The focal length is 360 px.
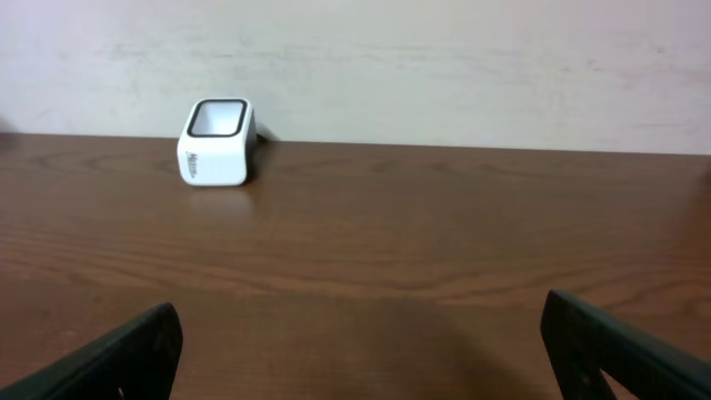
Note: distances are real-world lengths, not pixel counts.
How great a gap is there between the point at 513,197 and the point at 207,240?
0.374 metres

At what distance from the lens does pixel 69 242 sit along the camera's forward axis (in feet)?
1.242

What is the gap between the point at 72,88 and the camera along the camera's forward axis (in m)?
0.588

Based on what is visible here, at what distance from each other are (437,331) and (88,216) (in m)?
0.411

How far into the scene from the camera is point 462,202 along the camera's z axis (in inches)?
17.68

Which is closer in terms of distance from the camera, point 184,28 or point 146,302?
point 146,302

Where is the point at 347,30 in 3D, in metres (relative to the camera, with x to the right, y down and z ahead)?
(-0.007, -0.242, 0.518)

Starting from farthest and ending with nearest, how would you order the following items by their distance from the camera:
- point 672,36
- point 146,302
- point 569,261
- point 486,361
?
point 672,36 → point 569,261 → point 146,302 → point 486,361

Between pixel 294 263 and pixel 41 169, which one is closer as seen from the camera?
pixel 294 263

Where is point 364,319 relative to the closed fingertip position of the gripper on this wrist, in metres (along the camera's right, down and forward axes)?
(0.011, 0.064, 0.201)

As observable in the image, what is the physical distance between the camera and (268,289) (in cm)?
32.3

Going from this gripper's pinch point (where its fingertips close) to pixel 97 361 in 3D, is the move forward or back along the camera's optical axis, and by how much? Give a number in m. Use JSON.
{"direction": "back", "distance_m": 0.027}

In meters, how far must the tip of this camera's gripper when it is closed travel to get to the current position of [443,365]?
0.198

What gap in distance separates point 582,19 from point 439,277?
0.429 metres

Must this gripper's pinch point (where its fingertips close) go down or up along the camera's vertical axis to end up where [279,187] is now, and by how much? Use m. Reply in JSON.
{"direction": "up", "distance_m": 0.050}

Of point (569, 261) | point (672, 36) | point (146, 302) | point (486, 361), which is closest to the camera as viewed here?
point (486, 361)

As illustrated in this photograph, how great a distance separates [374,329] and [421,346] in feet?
0.125

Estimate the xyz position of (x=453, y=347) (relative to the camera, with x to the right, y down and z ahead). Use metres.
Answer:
(0.077, 0.113, 0.273)

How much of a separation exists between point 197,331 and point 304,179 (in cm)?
25.7

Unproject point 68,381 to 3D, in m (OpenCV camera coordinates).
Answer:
(-0.049, 0.032, 0.062)

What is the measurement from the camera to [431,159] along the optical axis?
558 millimetres

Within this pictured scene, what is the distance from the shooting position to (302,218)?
1.372ft

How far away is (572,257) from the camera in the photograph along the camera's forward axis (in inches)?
14.27

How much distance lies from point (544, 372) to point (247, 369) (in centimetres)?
21.3

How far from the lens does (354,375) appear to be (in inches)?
9.98

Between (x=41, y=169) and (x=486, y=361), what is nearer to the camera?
(x=486, y=361)

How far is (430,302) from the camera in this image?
12.24 inches
